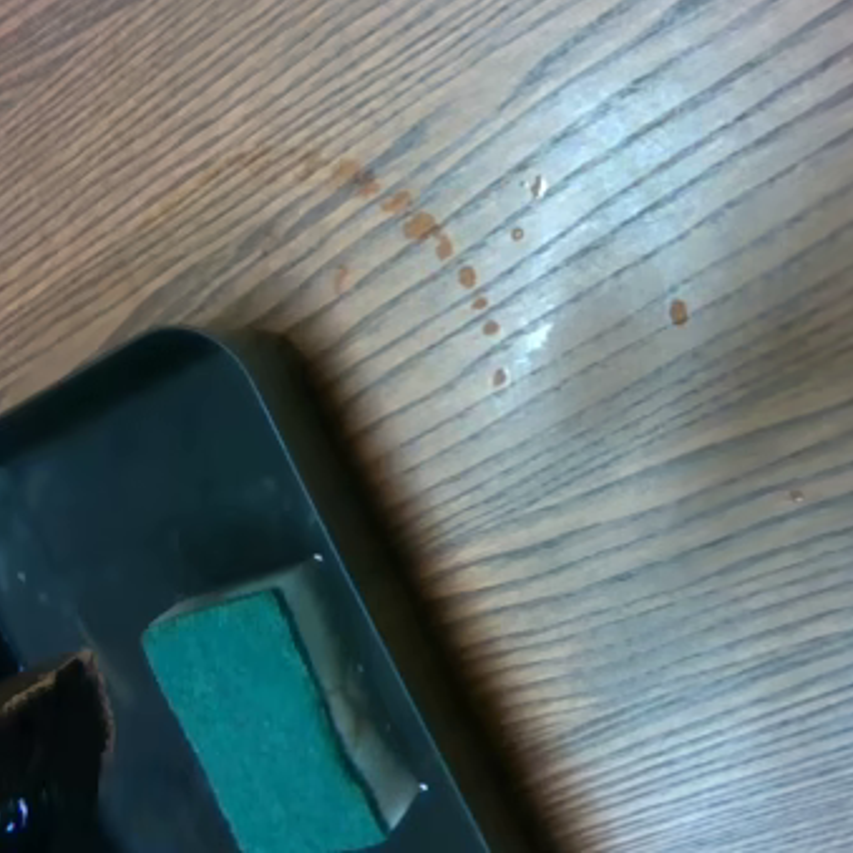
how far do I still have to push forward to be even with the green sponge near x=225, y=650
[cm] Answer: 12.9 cm
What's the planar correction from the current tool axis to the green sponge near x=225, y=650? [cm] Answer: 8.6 cm to the left, then 11.0 cm down
